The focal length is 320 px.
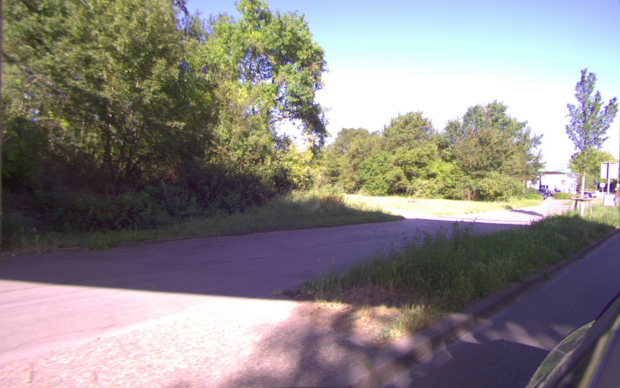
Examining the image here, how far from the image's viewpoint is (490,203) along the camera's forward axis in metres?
25.3

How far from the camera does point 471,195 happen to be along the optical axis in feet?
109

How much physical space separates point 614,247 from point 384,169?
34.4m

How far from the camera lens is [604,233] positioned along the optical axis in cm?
1059

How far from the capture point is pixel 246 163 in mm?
12203

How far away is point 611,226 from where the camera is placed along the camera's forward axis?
452 inches

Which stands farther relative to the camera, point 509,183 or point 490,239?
point 509,183

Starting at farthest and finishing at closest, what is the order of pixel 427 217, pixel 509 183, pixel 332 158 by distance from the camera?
pixel 332 158, pixel 509 183, pixel 427 217

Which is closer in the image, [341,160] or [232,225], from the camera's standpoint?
[232,225]

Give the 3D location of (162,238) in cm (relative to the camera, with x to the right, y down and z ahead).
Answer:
(-322, 104, 723)

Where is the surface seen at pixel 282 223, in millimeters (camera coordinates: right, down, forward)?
(-696, 939, 9548)

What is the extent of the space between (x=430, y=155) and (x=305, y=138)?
26.8 meters

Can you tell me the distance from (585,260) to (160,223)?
401 inches

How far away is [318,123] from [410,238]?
9.70m

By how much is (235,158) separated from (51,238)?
643cm

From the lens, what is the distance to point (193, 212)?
1006 cm

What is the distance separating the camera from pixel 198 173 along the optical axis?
447 inches

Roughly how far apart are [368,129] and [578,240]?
55503 millimetres

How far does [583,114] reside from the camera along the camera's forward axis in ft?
47.6

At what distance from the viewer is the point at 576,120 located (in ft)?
48.8

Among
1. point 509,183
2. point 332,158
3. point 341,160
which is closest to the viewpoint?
point 509,183

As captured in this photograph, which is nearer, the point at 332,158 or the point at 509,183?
the point at 509,183

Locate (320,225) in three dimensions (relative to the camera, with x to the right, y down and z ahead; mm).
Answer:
(480, 1096, 10265)
